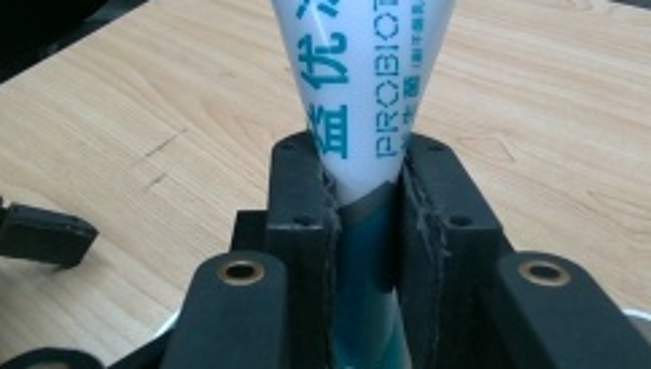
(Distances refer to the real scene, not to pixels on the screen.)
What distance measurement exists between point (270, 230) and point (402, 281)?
0.026m

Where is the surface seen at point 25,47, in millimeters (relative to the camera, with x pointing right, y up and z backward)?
(-764, 349, -1438)

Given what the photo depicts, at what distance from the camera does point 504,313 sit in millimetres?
69

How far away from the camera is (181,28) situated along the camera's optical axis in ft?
1.409

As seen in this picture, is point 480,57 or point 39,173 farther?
point 480,57

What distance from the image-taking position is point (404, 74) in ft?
0.276

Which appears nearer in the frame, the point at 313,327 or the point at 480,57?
the point at 313,327

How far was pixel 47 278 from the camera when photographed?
276mm

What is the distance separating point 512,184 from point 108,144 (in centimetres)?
22.6

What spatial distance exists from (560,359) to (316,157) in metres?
0.049

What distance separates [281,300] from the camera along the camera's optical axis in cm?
6.7

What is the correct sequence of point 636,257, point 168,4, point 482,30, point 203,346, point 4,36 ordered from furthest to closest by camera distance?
point 4,36
point 168,4
point 482,30
point 636,257
point 203,346

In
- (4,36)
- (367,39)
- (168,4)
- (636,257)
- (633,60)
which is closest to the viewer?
(367,39)

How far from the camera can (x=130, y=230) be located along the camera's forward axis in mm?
292

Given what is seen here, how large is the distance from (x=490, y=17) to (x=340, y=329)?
1.173 ft

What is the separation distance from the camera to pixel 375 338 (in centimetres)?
9.5

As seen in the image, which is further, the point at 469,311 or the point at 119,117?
the point at 119,117

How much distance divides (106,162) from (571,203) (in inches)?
9.66

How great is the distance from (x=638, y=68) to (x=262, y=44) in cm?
23.9

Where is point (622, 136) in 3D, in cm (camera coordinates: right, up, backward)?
(15.6, 2.6, -31.0)

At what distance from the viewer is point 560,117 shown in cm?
32.4

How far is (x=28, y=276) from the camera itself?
10.92 inches

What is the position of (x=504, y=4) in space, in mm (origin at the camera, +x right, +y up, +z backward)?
(128, 130, -416)
